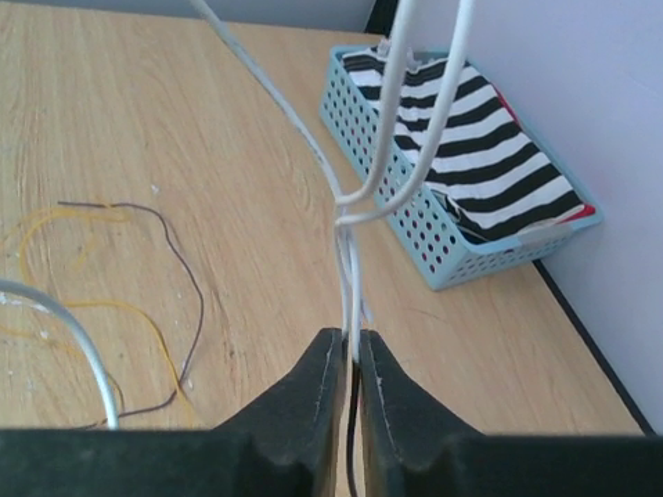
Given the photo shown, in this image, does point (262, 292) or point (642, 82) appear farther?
point (642, 82)

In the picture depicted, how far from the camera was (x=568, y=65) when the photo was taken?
0.594m

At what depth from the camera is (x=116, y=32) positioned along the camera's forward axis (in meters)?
0.650

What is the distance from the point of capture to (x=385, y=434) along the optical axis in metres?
0.077

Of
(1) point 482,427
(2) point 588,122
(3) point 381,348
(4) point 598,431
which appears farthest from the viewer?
(2) point 588,122

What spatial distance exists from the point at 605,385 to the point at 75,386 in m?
0.482

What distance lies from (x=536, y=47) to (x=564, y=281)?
27.6 cm

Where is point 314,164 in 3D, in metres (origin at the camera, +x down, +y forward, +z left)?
(-0.092, 0.608, 0.018)

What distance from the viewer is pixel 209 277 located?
1.559ft

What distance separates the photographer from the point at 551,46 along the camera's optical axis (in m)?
0.610

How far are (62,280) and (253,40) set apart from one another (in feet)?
1.396

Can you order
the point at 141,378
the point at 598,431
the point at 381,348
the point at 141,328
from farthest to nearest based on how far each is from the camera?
1. the point at 598,431
2. the point at 141,328
3. the point at 141,378
4. the point at 381,348

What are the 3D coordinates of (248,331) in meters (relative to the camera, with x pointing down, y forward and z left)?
(0.069, 0.453, 0.068)

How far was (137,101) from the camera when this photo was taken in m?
0.586

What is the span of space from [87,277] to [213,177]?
0.162 metres

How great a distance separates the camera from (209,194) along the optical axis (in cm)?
53.5

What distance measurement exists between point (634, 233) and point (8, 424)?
57.0 cm

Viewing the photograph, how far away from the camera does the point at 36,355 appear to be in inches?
15.46

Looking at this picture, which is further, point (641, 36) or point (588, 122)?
point (588, 122)

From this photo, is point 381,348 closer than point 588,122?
Yes

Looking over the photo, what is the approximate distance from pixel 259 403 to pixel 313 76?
2.190ft

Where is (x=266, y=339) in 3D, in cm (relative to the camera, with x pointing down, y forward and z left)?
(7.6, 45.3, 5.4)

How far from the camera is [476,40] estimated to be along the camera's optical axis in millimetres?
715
